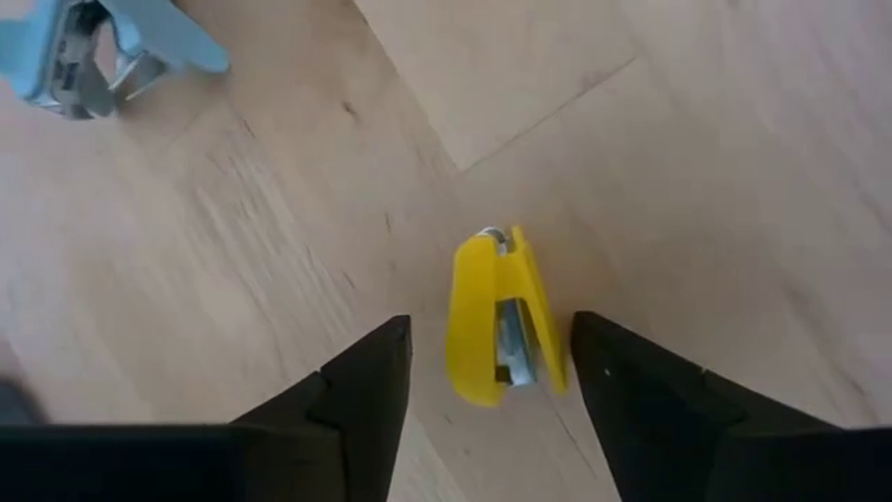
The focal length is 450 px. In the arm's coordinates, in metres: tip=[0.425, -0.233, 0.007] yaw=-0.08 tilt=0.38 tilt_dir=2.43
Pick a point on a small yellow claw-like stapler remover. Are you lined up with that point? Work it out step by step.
Small yellow claw-like stapler remover: pixel (502, 321)
Going straight down, the gripper lands at: (491, 330)
Error right in the picture ≈ 0.004 m
Error up in the picture ≈ 0.003 m
Picture right, in the arm's axes = (cos(yaw), sin(yaw)) = (cos(-0.08), sin(-0.08)) = (0.997, -0.080)
Picture up, in the arm's axes = (-sin(yaw), cos(yaw)) = (0.080, 0.997)
Move = error right × picture right + error up × picture up = 0.004 × (0.997, -0.080) + 0.003 × (0.080, 0.997) = (0.004, 0.003) m
Goal = tip + move = (0.425, -0.233) + (0.004, 0.003) = (0.429, -0.230) m
Length of the move = √(0.004² + 0.003²) = 0.005 m
Lined up (within 0.02 m)? 0.005 < 0.02, so yes
